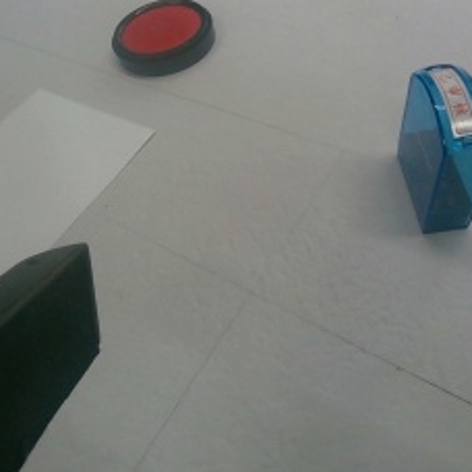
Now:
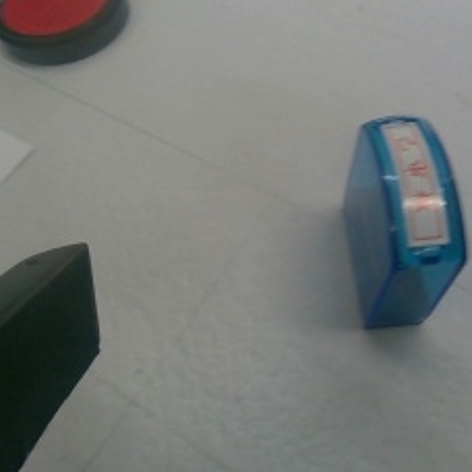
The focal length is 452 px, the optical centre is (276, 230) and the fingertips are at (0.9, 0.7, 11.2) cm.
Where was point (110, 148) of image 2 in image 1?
[213, 127]
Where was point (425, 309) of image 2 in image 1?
[468, 209]
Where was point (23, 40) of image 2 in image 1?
[139, 57]
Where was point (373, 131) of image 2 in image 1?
[421, 74]
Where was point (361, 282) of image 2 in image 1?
[416, 199]
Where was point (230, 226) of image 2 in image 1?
[312, 173]
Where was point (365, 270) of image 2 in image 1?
[419, 188]
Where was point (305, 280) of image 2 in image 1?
[373, 205]
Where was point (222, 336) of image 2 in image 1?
[314, 246]
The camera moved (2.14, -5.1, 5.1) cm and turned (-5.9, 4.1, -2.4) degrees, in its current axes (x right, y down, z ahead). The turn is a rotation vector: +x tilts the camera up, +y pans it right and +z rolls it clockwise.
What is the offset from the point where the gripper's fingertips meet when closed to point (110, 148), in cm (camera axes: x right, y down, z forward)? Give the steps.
Same point in image 1: (213, 127)
Lens distortion: small
Corrected for the turn = (213, 127) rotated by (5.9, -4.1, 2.4) degrees = (183, 72)
Shift in y = 72 - 148 = -76 px
Pixels from centre = 72 - 230 = -158 px
Depth = (focal length · move down - pixels from centre · move ahead) / shift = (452 · (-5.1) - (-158) · 5.1) / (-76) = (-2305.2 - (-805.8)) / (-76) = -1499.4 / (-76) = 19.7 cm
Right of the camera = (x - centre x) · depth / focal length = (110 - 276) · 19.7 / 452 = -7.2 cm
Down from the camera = (y - centre y) · depth / focal length = (148 - 230) · 19.7 / 452 = -3.6 cm
Offset = (right, down, depth) - fingertips = (-7.2, -3.6, 19.7) - (0.9, 0.7, 11.2) = (-8.1, -4.3, 8.5) cm
Is that point where the fingertips would close? no
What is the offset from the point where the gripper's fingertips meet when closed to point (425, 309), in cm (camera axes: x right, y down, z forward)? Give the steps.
Same point in image 1: (468, 209)
Lens distortion: small
Corrected for the turn = (468, 209) rotated by (5.9, -4.1, 2.4) degrees = (434, 170)
Shift in y = 170 - 309 = -139 px
Pixels from centre = 170 - 230 = -60 px
Depth = (focal length · move down - pixels from centre · move ahead) / shift = (452 · (-5.1) - (-60) · 5.1) / (-139) = (-2305.2 - (-306)) / (-139) = -1999.2 / (-139) = 14.4 cm
Right of the camera = (x - centre x) · depth / focal length = (425 - 276) · 14.4 / 452 = 4.7 cm
Down from the camera = (y - centre y) · depth / focal length = (309 - 230) · 14.4 / 452 = 2.5 cm
Offset = (right, down, depth) - fingertips = (4.7, 2.5, 14.4) - (0.9, 0.7, 11.2) = (3.8, 1.8, 3.2) cm
Is that point where the fingertips would close? no
